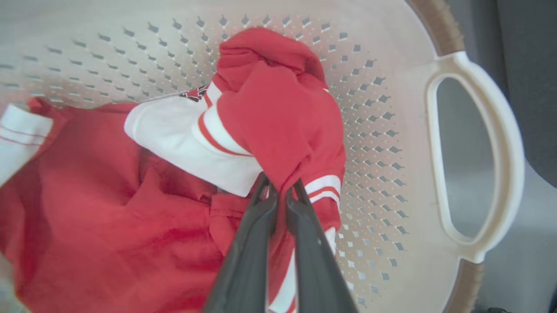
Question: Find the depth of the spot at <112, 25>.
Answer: about 12.0cm

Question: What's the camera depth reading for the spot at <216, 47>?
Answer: about 17.1cm

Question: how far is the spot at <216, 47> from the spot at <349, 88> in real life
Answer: about 11.4cm

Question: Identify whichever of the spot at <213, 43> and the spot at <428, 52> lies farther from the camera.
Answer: the spot at <213, 43>

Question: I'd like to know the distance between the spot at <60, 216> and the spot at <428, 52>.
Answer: about 27.5cm

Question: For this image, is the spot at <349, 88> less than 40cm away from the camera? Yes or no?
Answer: yes

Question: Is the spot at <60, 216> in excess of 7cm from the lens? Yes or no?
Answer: yes

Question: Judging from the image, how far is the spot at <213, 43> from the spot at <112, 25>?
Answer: about 6.7cm

